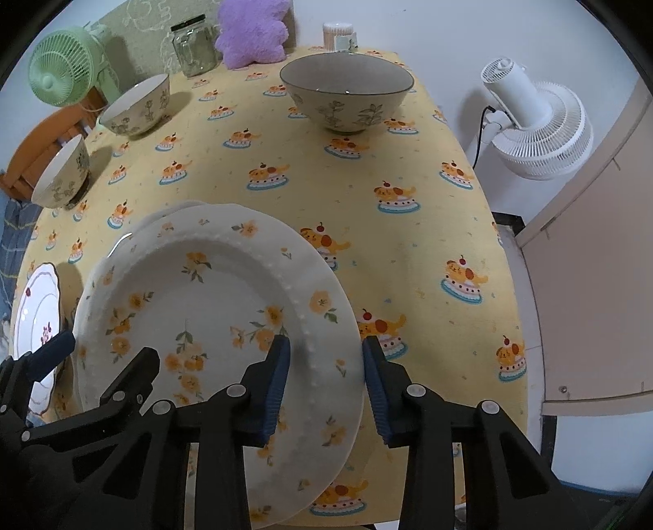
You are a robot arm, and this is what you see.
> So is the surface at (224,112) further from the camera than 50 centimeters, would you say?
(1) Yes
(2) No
2
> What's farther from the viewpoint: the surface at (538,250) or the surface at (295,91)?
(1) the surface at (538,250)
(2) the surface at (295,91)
1
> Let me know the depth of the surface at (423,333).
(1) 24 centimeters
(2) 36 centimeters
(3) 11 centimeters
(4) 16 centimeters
4
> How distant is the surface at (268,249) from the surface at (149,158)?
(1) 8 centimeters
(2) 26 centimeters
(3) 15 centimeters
2
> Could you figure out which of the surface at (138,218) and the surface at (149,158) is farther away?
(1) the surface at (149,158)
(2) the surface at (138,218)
1
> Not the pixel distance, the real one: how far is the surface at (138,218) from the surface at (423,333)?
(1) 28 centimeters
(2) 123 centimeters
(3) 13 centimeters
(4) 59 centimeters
1
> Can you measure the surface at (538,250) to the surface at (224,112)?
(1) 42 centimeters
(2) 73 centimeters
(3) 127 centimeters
3
